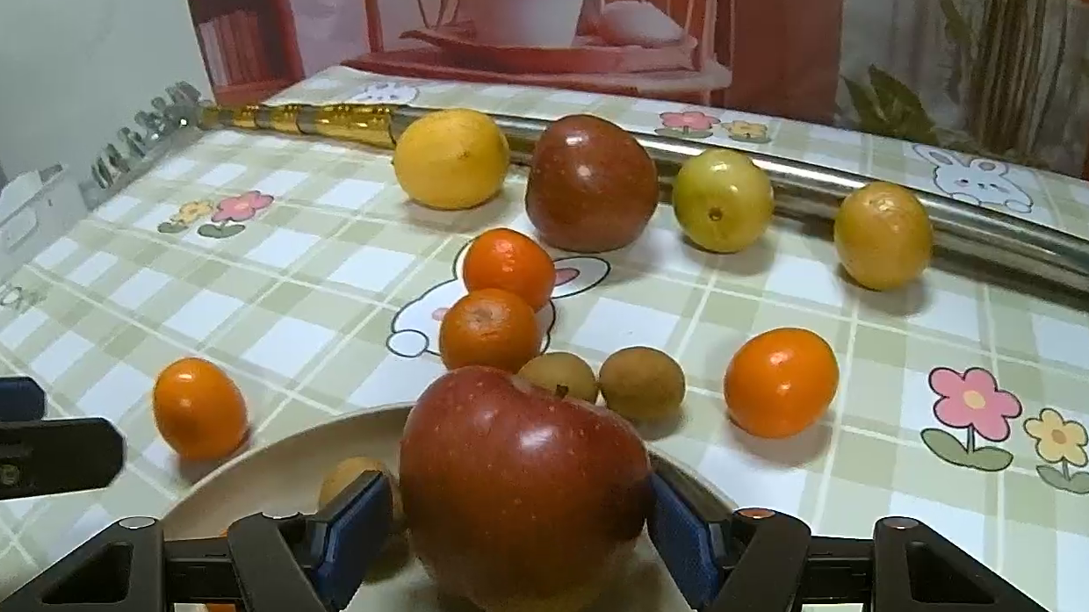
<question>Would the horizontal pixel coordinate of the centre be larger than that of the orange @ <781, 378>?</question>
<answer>no</answer>
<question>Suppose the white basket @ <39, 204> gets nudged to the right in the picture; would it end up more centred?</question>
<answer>yes</answer>
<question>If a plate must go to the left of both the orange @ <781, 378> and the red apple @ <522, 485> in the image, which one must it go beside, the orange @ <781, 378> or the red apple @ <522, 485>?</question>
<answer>the red apple</answer>
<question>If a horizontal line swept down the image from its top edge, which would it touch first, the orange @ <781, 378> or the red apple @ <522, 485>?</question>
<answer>the orange</answer>
